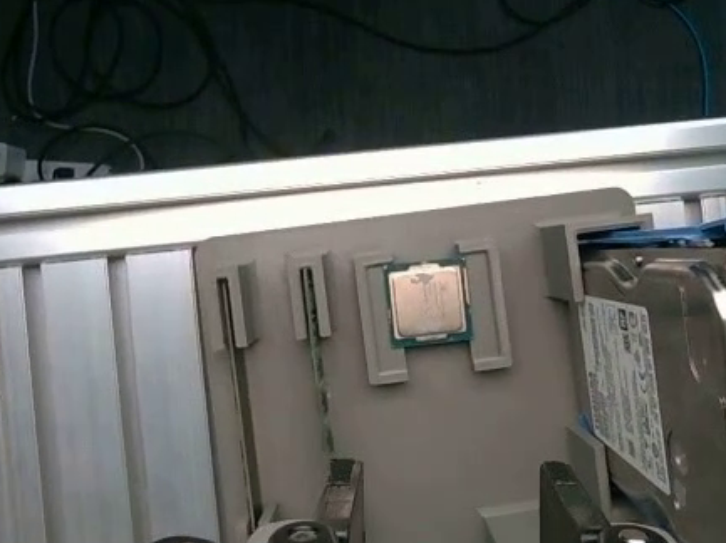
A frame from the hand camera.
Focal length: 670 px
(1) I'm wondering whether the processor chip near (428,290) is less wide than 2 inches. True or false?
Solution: True
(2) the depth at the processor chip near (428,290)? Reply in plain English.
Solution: 11.7 inches, roughly.
